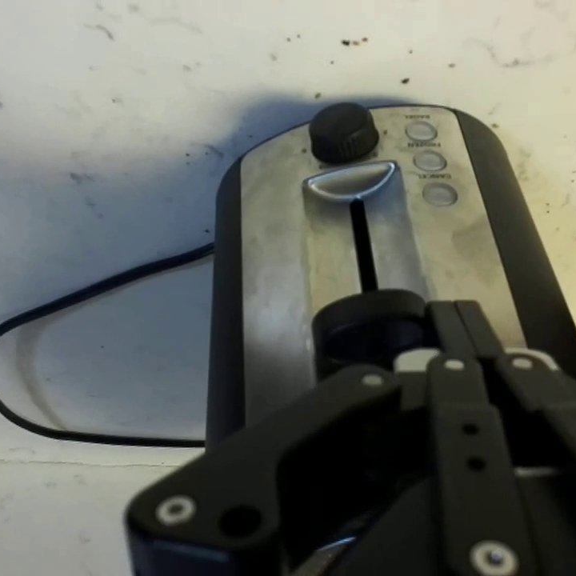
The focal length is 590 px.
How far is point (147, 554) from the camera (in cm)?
8.1
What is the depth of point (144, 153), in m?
0.28
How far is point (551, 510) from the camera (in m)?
0.09
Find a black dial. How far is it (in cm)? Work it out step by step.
Position in the image: (345, 133)
Edge pixels: (310, 139), (375, 126)
Size in the image = √((375 - 310)² + (139 - 126)²) = 66 px
Actual size ≈ 2.7 cm
Depth = focal length × actual size / size in the image = 590 × 2.7 / 66 = 24.1 cm
